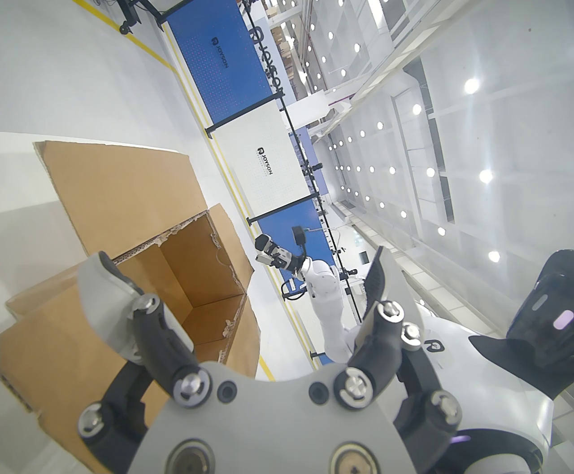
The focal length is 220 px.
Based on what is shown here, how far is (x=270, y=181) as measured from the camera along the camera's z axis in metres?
3.052

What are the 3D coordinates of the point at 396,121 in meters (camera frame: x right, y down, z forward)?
(3.320, -3.241, 5.686)

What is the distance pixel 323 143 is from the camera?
24.730 ft

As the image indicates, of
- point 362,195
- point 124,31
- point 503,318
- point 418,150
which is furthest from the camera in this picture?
point 362,195

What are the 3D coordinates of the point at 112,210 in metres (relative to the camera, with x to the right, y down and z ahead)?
(-0.173, -0.032, 0.224)

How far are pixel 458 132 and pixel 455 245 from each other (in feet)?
8.847

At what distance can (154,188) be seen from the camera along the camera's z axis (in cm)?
30.0

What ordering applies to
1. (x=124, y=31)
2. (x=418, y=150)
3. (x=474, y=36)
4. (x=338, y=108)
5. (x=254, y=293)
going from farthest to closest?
(x=338, y=108) > (x=418, y=150) > (x=474, y=36) > (x=254, y=293) > (x=124, y=31)

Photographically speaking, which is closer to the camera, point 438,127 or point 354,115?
point 438,127

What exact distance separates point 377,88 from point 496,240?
478.5cm

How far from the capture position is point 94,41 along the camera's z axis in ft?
4.460

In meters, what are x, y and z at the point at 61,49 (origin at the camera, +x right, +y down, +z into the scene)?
(-1.232, -1.108, 1.074)

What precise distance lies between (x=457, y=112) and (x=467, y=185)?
1.545m

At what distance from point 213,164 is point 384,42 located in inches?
197.73

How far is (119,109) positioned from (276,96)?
1893mm

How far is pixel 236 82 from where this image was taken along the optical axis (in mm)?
2681

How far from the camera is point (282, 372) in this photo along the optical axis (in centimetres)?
259.7

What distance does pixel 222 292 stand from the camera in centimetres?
54.2

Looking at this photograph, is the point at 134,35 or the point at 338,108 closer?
the point at 134,35

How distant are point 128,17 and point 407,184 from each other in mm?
6749

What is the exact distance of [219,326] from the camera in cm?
44.3

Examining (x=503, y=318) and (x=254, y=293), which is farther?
(x=503, y=318)

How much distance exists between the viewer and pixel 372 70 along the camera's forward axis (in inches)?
200.94
